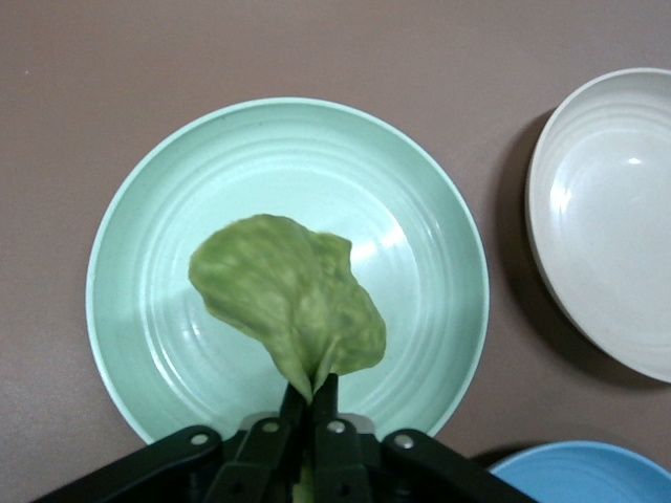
Find the depth of the lettuce at (288, 304). In centimeters, please.
Answer: 13.4 centimetres
Give me the range from the camera to the mint plate at (419, 210). In centimeters, please.
Answer: 23.4 centimetres
Can you see whether the spot at (569, 155) or the spot at (356, 311) is farther from the camera?
Answer: the spot at (569, 155)
How far away from the viewer does the spot at (261, 346) sit (centimeters)?
Answer: 21.2 centimetres
Of the spot at (170, 122) and the spot at (260, 220), which has the smaller depth?
Answer: the spot at (260, 220)
The spot at (401, 414) — depth (centimeters)?
Answer: 20.9 centimetres
Does the spot at (39, 163) lie beyond 48 centimetres of the camera?
Answer: no
